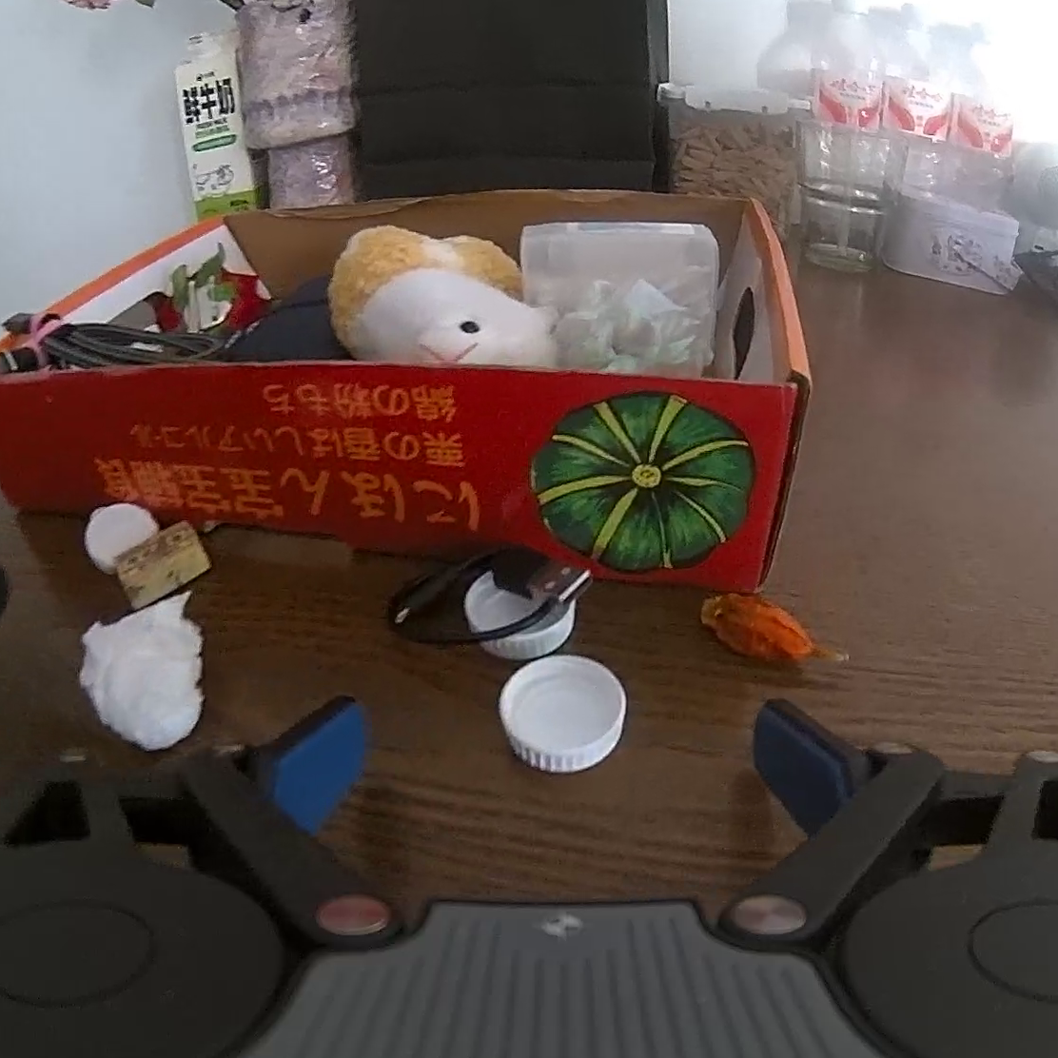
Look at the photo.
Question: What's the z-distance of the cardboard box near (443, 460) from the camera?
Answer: Roughly 195 mm

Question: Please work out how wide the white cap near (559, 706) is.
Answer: Roughly 30 mm

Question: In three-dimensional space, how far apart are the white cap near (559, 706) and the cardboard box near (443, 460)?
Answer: Roughly 75 mm

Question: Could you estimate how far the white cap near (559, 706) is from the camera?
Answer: Roughly 170 mm

